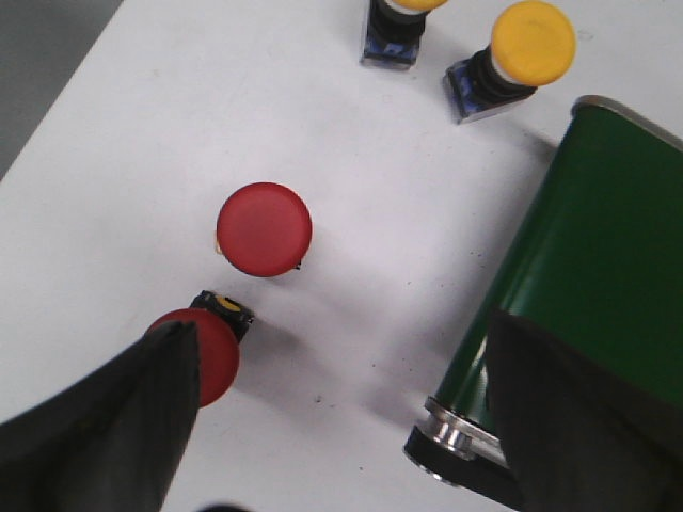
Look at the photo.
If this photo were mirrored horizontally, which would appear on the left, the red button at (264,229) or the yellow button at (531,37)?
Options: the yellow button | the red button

the yellow button

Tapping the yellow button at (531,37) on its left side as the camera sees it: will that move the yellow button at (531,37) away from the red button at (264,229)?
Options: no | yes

yes

